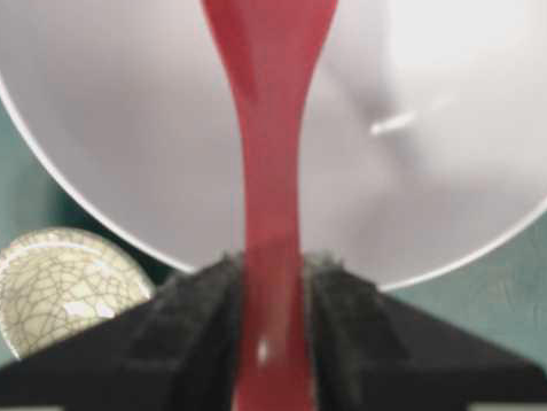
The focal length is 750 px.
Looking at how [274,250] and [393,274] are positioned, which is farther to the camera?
[393,274]

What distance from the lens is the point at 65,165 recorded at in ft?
0.612

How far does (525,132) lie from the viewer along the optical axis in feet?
0.617

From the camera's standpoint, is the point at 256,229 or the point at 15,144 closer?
the point at 256,229

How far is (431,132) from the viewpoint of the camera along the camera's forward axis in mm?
213

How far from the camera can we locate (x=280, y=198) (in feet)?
0.524

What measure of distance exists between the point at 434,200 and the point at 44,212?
0.148m

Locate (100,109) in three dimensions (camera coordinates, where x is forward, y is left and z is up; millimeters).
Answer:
(200, 46, 25)

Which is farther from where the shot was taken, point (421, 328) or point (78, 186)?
point (78, 186)

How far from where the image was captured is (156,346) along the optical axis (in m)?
0.095

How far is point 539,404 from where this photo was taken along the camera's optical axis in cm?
7.6

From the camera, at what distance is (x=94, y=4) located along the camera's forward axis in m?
0.199

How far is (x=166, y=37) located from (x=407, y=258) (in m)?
0.092

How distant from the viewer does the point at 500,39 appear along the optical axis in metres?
0.199

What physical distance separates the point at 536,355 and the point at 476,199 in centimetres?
11.9

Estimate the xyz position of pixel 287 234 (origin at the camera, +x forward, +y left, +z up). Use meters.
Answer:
(0.158, -0.003, -0.006)

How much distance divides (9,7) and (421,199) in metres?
0.116
